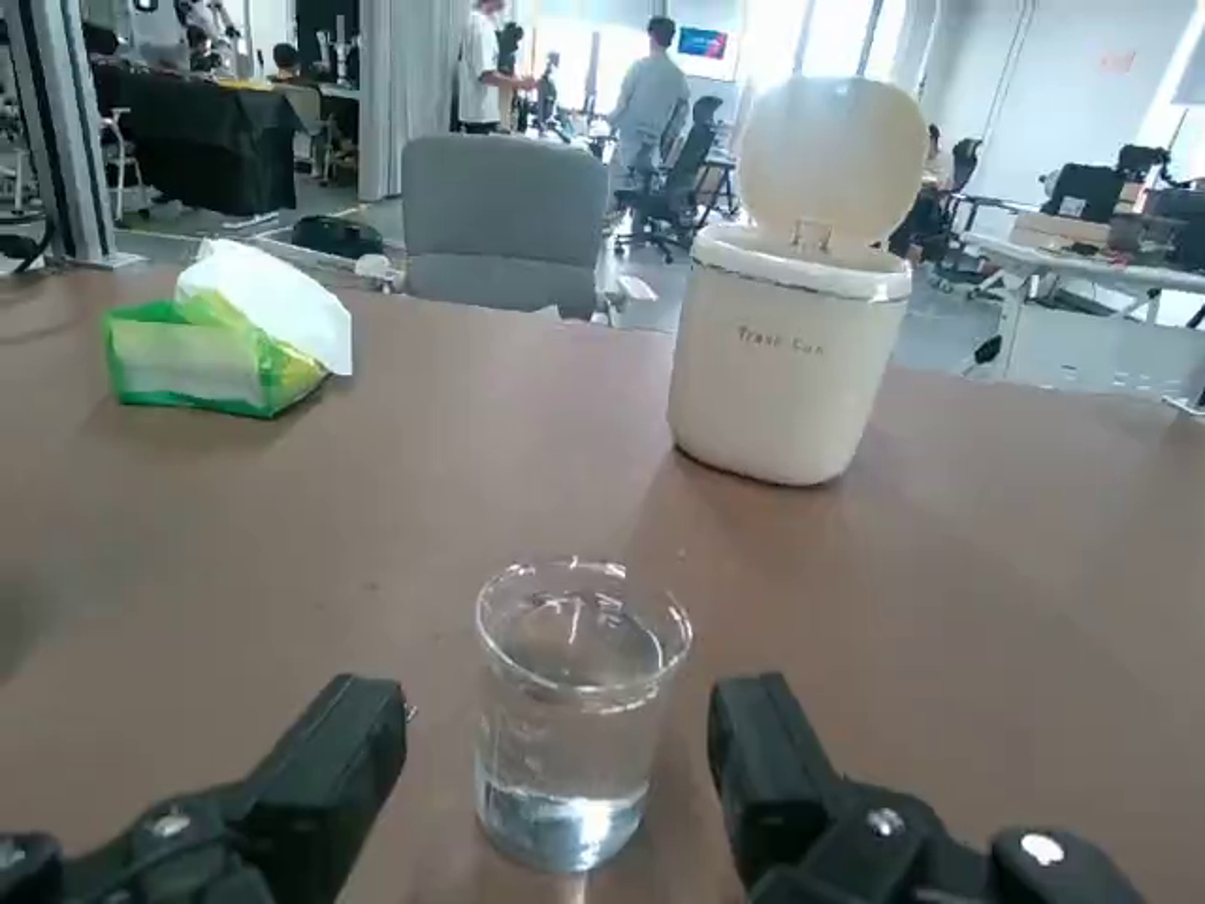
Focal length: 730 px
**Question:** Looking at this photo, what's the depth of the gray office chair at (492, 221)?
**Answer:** 62.3 in

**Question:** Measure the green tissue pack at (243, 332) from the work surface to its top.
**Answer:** 3.0 in

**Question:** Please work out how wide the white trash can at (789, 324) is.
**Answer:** 4.8 in

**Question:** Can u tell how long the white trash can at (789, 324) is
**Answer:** 9.3 in

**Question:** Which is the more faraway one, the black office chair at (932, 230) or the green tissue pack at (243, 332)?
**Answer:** the black office chair

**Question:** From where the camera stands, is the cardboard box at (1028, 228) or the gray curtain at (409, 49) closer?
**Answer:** the cardboard box

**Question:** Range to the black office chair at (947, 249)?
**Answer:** 214.0 in

